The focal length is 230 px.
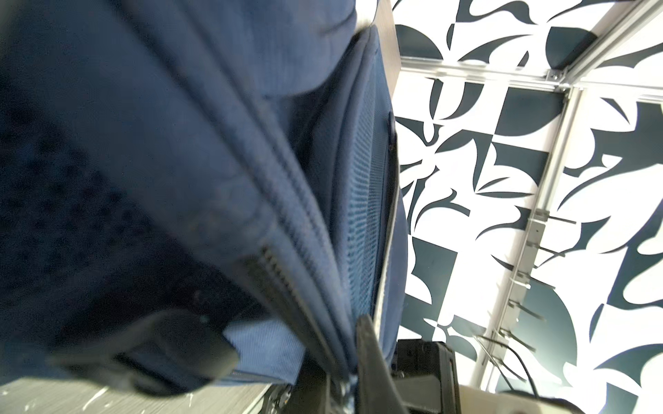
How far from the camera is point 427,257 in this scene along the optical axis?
2.319ft

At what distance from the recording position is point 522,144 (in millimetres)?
631

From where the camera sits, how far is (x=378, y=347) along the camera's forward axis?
0.246ft

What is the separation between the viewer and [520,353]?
61.3 cm

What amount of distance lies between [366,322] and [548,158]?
2.517 ft

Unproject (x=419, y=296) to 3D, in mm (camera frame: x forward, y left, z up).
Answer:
(712, -249, -279)

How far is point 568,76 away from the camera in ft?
1.844

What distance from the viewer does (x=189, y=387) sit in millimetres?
74

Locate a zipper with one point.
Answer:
(287, 279)

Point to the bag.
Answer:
(180, 143)

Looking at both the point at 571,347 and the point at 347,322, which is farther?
the point at 571,347

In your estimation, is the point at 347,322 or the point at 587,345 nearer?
the point at 347,322

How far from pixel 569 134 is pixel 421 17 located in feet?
1.518

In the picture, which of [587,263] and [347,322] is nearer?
[347,322]

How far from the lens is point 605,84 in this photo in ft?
1.836

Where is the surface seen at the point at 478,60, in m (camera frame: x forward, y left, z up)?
(0.640, -0.385, 0.359)

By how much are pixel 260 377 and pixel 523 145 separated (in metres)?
0.781

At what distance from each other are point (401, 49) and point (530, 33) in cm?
30.2

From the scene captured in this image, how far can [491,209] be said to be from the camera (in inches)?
25.68
